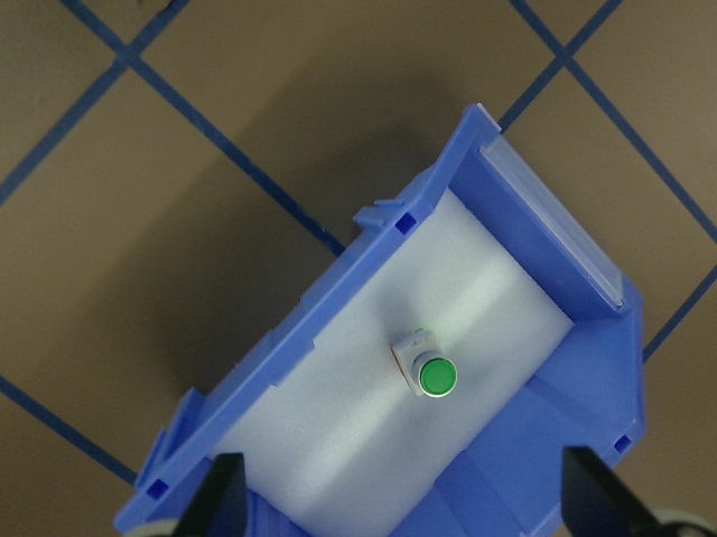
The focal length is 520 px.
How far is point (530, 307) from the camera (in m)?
0.431
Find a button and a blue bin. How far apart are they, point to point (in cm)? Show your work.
Button: at (437, 377), depth: about 38.1 cm
Blue bin: at (597, 368), depth: about 38.5 cm
Gap in the image plane: about 12.0 cm
Depth gap = 38.5 - 38.1 = 0.4 cm
Straight-line distance = sqrt(gap in the image plane^2 + depth gap^2) = sqrt(12.0^2 + 0.4^2) = 12.0 cm
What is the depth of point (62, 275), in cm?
37.8
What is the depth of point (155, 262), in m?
0.388
